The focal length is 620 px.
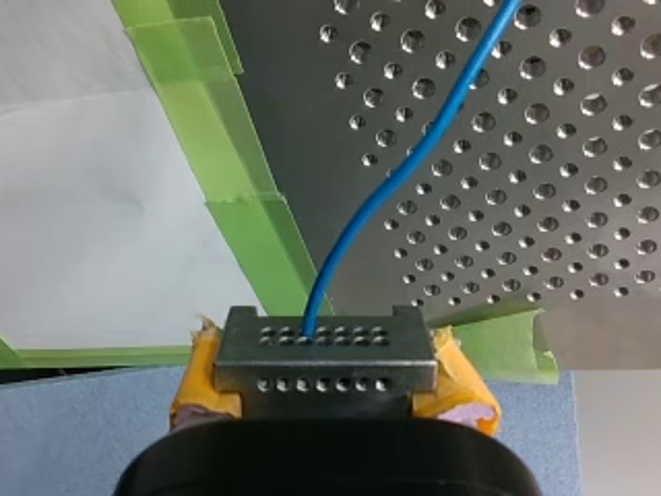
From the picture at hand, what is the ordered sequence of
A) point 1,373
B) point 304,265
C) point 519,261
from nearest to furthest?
point 519,261 → point 304,265 → point 1,373

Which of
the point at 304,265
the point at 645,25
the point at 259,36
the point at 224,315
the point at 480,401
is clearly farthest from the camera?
the point at 224,315

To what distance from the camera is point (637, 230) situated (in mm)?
283

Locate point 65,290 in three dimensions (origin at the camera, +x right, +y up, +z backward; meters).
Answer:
(-0.178, -0.028, -0.414)

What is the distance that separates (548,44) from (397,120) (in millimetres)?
64

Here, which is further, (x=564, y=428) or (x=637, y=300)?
(x=564, y=428)

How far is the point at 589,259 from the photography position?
302 millimetres

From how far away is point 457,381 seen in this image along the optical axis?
0.403ft

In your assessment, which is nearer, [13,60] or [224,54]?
[224,54]

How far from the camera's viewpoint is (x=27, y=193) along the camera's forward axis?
35.0cm

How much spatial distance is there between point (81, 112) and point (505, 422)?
357mm

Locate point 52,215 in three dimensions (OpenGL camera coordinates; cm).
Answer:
(-16.1, 1.9, -35.9)

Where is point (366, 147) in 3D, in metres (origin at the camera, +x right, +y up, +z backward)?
(0.016, 0.044, -0.276)

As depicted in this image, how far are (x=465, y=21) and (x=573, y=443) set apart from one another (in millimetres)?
355

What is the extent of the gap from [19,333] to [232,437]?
448 millimetres

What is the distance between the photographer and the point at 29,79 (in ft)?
0.943

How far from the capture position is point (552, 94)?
24.3 cm

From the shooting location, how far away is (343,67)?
250 millimetres

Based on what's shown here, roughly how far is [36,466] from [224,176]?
1.267 feet

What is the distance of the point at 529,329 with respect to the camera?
1.090 feet

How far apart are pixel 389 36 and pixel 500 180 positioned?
0.272 ft

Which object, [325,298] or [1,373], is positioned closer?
[325,298]

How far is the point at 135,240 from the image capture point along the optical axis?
35.9 cm
